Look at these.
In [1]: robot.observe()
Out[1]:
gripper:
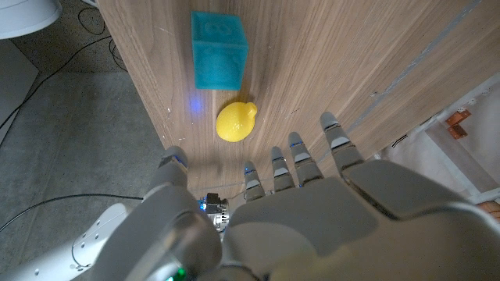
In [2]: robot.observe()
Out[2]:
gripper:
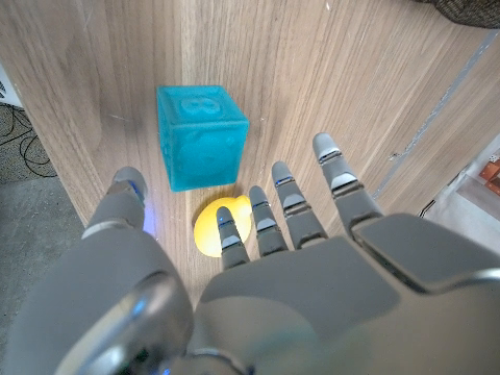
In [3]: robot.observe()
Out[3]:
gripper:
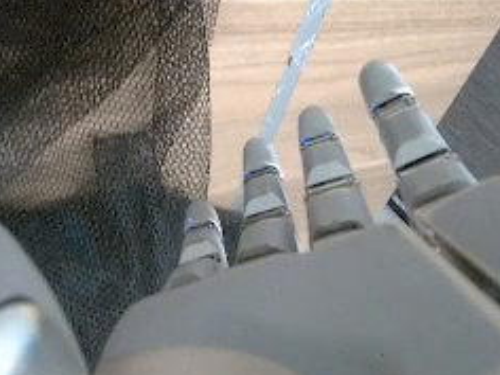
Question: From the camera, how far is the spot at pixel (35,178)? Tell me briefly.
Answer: 11.1 inches, roughly.

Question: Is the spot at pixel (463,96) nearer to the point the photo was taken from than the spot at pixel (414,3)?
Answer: no

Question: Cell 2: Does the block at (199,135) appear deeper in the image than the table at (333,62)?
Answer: no

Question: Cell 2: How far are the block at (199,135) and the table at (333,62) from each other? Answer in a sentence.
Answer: It's about 6.1 inches.

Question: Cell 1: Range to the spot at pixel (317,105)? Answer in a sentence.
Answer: Its depth is about 14.3 inches.

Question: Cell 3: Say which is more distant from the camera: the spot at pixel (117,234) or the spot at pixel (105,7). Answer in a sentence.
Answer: The spot at pixel (117,234) is further away.

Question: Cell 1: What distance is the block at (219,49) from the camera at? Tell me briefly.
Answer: Approximately 6.8 inches.

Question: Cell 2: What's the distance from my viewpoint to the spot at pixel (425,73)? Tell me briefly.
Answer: 11.8 inches, roughly.

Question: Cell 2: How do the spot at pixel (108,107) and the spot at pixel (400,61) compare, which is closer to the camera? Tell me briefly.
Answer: The spot at pixel (108,107), it seems.

